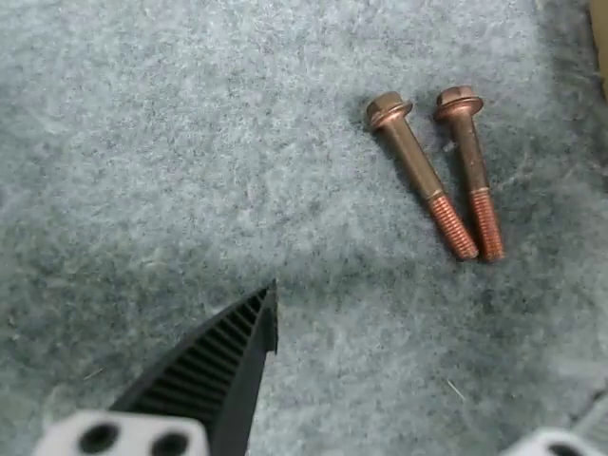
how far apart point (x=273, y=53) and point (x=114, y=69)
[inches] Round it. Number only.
3

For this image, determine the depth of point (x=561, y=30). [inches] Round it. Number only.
9

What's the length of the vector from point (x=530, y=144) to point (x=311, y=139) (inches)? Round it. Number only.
4

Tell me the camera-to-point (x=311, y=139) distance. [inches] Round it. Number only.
7

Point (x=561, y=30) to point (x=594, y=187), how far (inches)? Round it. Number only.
4

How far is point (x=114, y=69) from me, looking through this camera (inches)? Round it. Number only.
7

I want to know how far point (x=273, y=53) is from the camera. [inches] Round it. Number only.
8

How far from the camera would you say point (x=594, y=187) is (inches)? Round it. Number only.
8

